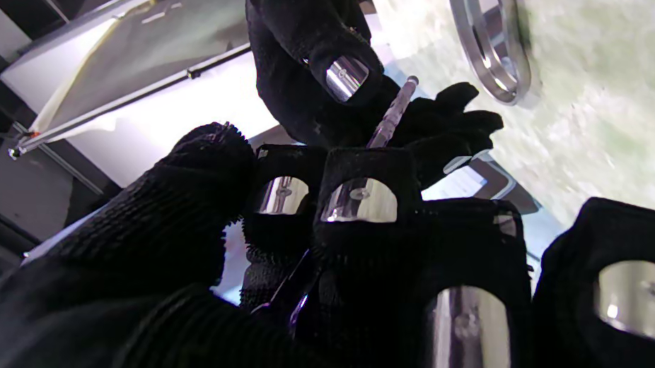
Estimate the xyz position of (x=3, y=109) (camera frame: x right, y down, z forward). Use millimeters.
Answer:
(-2267, -525, 2951)

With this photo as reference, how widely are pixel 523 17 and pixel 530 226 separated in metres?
0.396

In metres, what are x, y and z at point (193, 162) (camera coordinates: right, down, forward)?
(-0.031, -0.005, 0.095)

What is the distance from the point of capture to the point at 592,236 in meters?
0.062

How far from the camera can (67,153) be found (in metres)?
3.168

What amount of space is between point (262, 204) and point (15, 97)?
388.3 cm

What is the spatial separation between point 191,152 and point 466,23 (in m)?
0.485

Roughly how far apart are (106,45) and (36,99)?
66.89 inches

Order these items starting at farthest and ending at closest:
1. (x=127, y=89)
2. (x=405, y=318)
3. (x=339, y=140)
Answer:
1. (x=127, y=89)
2. (x=339, y=140)
3. (x=405, y=318)

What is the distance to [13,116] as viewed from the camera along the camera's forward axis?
301.5 cm

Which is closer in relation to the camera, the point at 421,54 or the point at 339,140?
the point at 339,140

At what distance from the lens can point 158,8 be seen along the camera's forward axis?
2.455 meters

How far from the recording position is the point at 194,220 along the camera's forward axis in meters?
0.084

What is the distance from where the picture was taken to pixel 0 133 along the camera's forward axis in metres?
2.997

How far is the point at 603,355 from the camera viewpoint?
0.050 meters

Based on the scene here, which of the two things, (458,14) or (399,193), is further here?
(458,14)

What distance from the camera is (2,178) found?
2.712 meters

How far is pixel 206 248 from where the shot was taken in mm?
83

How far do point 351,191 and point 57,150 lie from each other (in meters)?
3.687

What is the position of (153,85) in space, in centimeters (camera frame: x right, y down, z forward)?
(-60.9, -34.9, 143.1)

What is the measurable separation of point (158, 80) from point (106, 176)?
2.192 metres

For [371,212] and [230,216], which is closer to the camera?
[371,212]

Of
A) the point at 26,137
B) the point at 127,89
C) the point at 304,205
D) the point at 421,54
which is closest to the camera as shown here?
the point at 304,205
